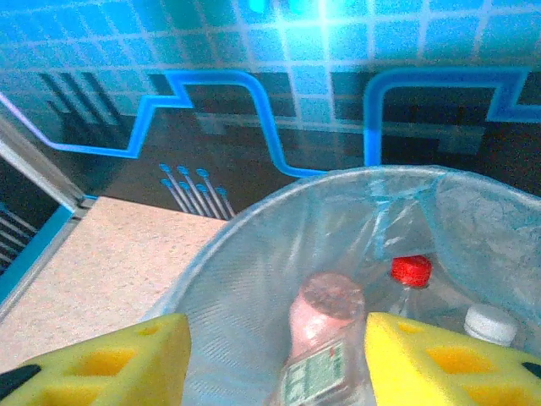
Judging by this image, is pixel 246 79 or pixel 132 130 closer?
pixel 246 79

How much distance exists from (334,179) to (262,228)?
60 millimetres

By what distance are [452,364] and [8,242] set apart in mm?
824

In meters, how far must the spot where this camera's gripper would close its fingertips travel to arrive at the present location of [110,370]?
0.043

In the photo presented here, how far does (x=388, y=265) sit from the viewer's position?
0.909 ft

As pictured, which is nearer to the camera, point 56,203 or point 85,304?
point 85,304

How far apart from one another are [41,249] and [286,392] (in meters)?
0.693

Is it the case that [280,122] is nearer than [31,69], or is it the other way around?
[280,122]

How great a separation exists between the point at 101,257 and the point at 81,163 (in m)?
0.185

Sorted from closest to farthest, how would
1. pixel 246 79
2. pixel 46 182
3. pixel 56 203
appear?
pixel 246 79 < pixel 46 182 < pixel 56 203

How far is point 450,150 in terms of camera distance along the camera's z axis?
317 mm

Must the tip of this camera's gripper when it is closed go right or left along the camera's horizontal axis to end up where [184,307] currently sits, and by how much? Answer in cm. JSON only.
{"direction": "left", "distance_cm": 5.4}

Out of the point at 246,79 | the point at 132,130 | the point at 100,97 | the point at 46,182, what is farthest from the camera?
the point at 46,182

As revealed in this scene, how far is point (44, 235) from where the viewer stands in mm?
718

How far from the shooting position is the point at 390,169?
22.2 centimetres

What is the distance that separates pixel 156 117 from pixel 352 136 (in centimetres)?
25.8

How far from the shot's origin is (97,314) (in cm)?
54.3

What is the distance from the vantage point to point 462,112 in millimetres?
281

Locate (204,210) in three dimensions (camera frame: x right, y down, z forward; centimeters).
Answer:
(-12.1, 0.7, 59.9)

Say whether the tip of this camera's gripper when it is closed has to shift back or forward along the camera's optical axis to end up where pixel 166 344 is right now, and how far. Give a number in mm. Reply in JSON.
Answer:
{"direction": "back", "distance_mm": 19}

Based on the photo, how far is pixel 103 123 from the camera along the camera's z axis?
495 millimetres

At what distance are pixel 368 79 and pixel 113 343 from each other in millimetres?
286

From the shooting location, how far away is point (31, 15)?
37.0 centimetres

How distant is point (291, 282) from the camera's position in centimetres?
26.8

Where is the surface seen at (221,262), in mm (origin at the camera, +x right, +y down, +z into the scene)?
(-34, 37, 219)

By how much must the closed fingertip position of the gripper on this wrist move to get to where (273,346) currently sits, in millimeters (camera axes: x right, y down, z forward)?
(0, 83, 185)

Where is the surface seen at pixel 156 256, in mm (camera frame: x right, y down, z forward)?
(-204, 89, 586)
